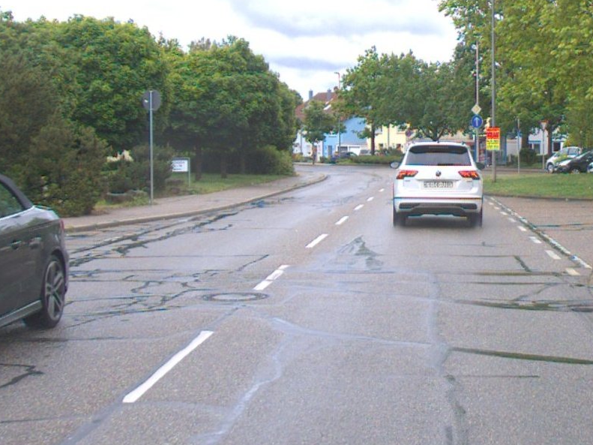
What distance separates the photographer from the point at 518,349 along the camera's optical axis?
9435 mm

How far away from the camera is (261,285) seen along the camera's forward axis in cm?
1377

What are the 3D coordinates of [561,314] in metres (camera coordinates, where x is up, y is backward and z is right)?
(-0.83, -11.30, 2.50)

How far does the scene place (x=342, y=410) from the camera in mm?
7055

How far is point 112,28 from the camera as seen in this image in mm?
43267

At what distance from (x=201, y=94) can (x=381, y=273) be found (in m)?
35.1

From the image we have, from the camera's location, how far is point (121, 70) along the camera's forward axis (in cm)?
4223

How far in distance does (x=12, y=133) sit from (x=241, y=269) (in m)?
13.8

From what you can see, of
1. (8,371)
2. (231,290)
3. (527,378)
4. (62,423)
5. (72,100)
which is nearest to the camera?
(62,423)

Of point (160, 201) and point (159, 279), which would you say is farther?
point (160, 201)

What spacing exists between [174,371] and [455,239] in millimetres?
12286

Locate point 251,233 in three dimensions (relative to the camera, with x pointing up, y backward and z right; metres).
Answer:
(-0.18, -22.78, -0.82)

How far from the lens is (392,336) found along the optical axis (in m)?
9.87

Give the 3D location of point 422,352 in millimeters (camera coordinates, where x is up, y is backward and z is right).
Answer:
(-942, -9225, 957)

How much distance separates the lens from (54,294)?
10993 mm

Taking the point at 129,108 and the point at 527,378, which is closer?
the point at 527,378

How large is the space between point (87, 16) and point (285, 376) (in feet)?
127

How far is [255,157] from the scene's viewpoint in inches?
2709

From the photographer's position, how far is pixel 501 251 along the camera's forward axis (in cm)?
1795

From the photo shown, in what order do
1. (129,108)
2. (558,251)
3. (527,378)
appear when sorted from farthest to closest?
(129,108) > (558,251) > (527,378)

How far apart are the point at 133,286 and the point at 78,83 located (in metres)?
21.1

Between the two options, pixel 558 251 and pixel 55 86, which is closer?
pixel 558 251

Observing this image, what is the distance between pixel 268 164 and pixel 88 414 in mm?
61685
